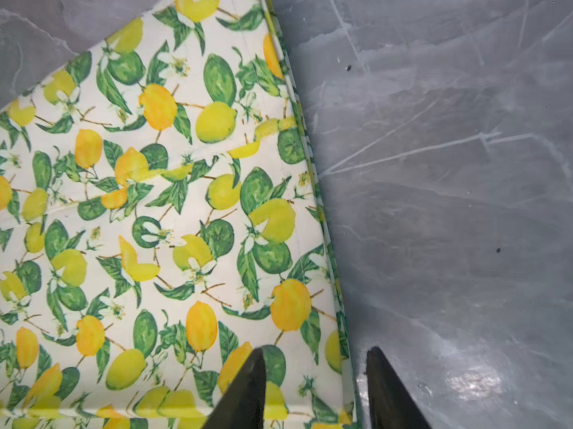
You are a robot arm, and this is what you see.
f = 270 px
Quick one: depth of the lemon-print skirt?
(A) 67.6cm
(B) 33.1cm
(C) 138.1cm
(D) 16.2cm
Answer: D
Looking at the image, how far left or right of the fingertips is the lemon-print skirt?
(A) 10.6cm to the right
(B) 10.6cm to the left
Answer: B
